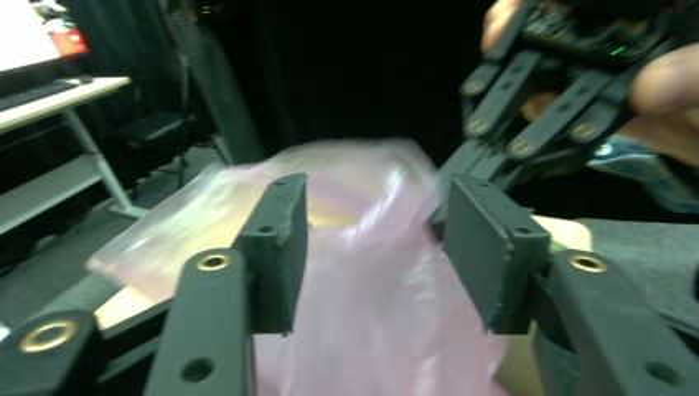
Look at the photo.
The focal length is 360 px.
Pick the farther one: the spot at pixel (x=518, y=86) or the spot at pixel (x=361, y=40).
spot at pixel (x=361, y=40)
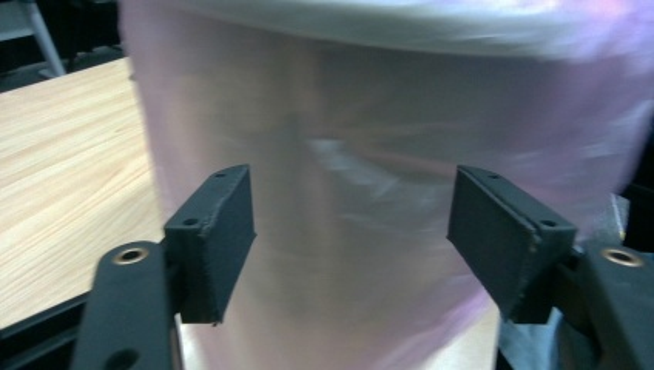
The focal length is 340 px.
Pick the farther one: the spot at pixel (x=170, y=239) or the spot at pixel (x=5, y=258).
spot at pixel (x=5, y=258)
